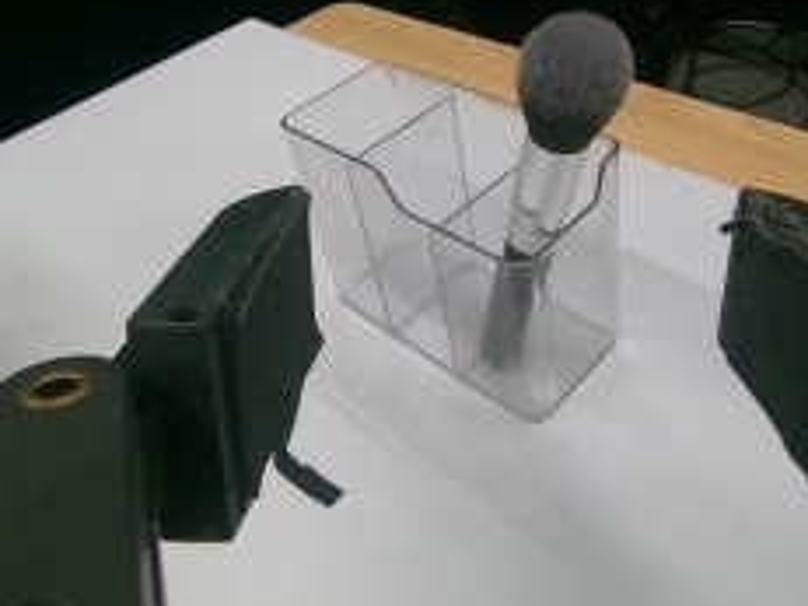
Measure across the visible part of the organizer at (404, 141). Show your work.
Physical size ~ 11.1 cm
Edges: (410, 345), (492, 103)
Size in pixels = sqrt((492 - 410)**2 + (345 - 103)**2) = 256 px
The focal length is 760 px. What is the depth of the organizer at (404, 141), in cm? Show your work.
Depth = focal length * physical size / size in pixels = 760 * 11.1 / 256 = 33.0 cm
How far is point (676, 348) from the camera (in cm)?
32.1
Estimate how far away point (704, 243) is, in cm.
36.7
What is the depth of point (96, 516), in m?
0.053
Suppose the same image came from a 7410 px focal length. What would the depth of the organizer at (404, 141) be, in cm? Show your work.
Depth = focal length * physical size / size in pixels = 7410 * 11.1 / 256 = 321.3 cm
